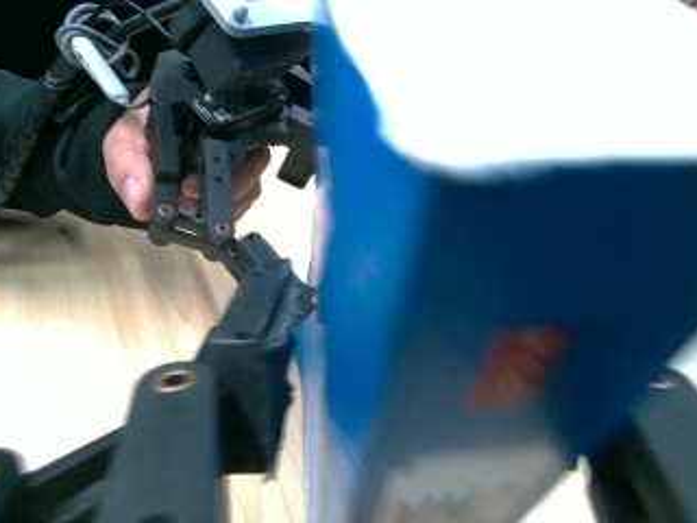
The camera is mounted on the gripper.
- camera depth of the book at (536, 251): 0.04 meters
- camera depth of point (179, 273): 0.34 meters
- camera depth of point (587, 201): 0.04 meters
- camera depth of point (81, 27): 0.21 meters
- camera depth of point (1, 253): 0.33 meters
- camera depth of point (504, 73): 0.04 meters
